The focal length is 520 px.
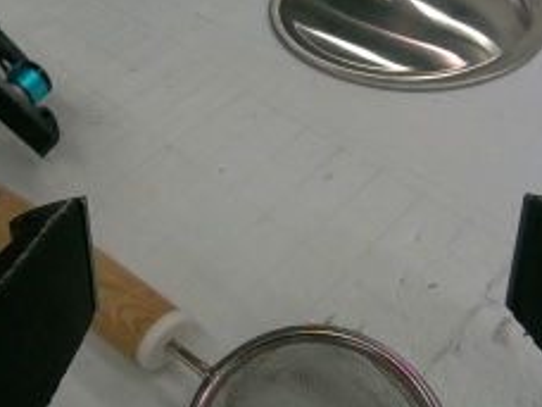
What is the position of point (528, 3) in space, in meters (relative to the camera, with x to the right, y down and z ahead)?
(0.133, -0.103, 0.272)

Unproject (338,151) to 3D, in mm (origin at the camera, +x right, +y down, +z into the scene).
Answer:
(28, -22, 218)

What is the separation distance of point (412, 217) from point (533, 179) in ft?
0.169

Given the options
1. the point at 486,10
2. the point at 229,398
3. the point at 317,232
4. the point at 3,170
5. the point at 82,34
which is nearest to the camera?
the point at 229,398

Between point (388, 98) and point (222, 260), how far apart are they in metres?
0.111

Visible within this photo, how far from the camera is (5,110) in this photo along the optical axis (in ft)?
0.673

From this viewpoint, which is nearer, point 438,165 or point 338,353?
point 338,353

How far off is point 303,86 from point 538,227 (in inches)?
6.64

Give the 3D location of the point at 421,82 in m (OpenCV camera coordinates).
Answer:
(0.069, -0.055, 0.239)

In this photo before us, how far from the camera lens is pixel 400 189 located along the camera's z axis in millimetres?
203

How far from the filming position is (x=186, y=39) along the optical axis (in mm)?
279

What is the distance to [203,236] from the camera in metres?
0.193

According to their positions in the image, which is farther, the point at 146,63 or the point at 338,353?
the point at 146,63

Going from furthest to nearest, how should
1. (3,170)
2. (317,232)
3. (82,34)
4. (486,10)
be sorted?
(82,34), (486,10), (3,170), (317,232)

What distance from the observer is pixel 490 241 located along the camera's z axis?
0.610 ft

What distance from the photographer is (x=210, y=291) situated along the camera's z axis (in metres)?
0.178

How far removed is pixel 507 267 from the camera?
17.9 centimetres

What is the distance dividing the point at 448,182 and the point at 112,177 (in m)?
0.136

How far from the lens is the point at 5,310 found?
6.6cm

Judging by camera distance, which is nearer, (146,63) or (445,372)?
(445,372)

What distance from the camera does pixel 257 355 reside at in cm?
16.2

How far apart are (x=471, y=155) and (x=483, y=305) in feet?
0.225

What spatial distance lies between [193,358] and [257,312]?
0.026m
